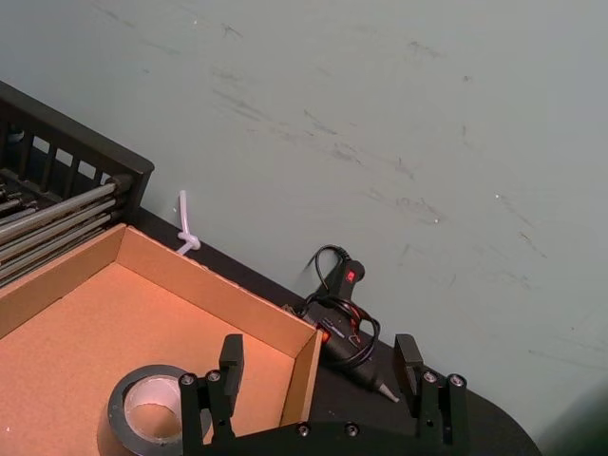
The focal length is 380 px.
is the spot at pixel x=347, y=227 behind the spot at pixel x=400, y=94 depth-wise
[A] Yes [B] No
-> A
From this vantage point, how far off is the spot at pixel x=158, y=58?
[A] 15 inches [B] 8 inches
-> A
what is distance between the spot at pixel x=158, y=58 and the spot at pixel x=590, y=138
[A] 33 inches [B] 24 inches [C] 17 inches
-> C
